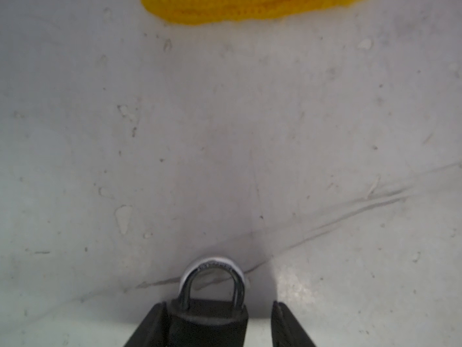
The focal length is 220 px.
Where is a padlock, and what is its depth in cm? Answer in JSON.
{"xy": [208, 323], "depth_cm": 8.3}
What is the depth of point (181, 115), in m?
0.080
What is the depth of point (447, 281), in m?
0.097
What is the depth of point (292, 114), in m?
0.081
